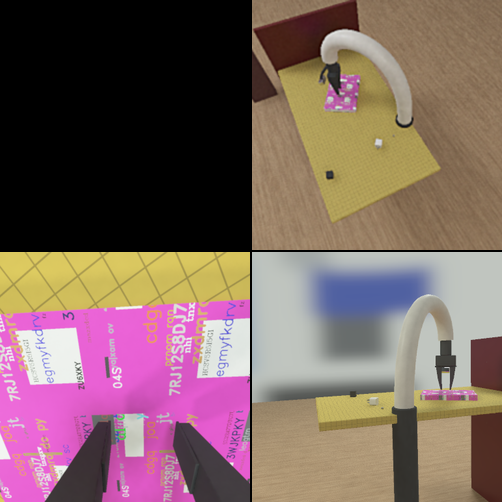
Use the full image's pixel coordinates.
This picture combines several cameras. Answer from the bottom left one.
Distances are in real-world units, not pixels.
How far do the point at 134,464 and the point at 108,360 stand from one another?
77mm

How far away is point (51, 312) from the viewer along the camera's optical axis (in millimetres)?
81

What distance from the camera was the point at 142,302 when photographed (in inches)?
3.91

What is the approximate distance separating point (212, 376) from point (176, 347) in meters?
0.026

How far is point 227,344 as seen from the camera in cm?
8.5

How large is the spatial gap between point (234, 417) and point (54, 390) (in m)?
0.107

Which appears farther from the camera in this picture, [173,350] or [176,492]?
[176,492]

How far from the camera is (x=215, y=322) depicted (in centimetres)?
8.2

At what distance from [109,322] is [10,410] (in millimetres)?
80

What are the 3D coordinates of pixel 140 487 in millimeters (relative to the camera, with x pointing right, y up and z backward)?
(11, -82, -126)

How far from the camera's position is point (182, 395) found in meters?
0.097

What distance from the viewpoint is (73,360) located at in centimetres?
9.0

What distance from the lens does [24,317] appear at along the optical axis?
0.268ft

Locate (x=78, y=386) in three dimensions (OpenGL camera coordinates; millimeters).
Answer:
(-26, -5, -96)

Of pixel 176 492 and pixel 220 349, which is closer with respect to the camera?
pixel 220 349

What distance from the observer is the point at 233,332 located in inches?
3.28

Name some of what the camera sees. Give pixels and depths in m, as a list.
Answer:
- book (133, 384): 0.095 m
